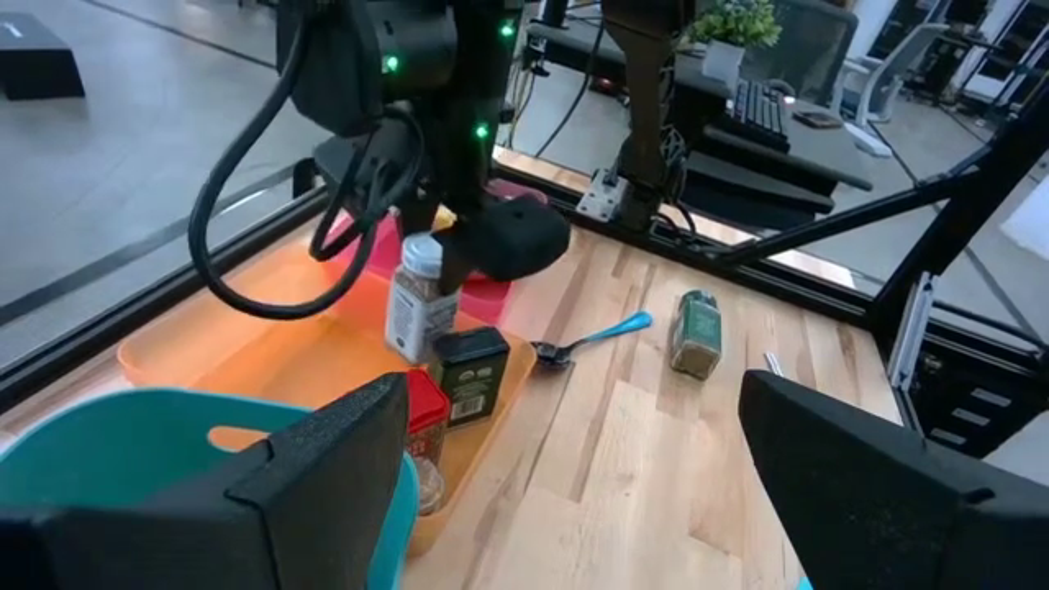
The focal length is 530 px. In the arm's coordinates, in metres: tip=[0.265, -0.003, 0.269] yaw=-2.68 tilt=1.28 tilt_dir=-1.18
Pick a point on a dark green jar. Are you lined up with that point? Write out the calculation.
Dark green jar: pixel (474, 376)
Going straight down, the gripper lands: below the image
Offset right in the image ≈ -0.004 m
Offset up in the image ≈ 0.220 m
Image right, in the arm's axes = (cos(yaw), sin(yaw)) = (cos(-2.68), sin(-2.68)) = (-0.895, -0.445)
Image up, in the arm's axes = (-sin(yaw), cos(yaw)) = (0.445, -0.895)
Move = offset right × image right + offset up × image up = -0.004 × (-0.895, -0.445) + 0.220 × (0.445, -0.895) = (0.101, -0.195) m
New position = tip + move = (0.265, -0.003) + (0.101, -0.195) = (0.366, -0.198) m
Distance to move = √(0.101² + (-0.195)²) = 0.220 m
Lined up (within 0.02 m)? 0.220 ≥ 0.02, so no
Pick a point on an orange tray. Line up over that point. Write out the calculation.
Orange tray: pixel (263, 354)
Going straight down, the gripper lands: below the image
Offset right in the image ≈ -0.185 m
Offset up in the image ≈ 0.264 m
Image right, in the arm's axes = (cos(yaw), sin(yaw)) = (cos(-2.68), sin(-2.68)) = (-0.895, -0.445)
Image up, in the arm's axes = (-sin(yaw), cos(yaw)) = (0.445, -0.895)
Move = offset right × image right + offset up × image up = -0.185 × (-0.895, -0.445) + 0.264 × (0.445, -0.895) = (0.283, -0.154) m
New position = tip + move = (0.265, -0.003) + (0.283, -0.154) = (0.548, -0.157) m
Distance to move = √(0.283² + (-0.154)²) = 0.322 m
Lined up before the move (within 0.02 m)? 0.322 ≥ 0.02, so no
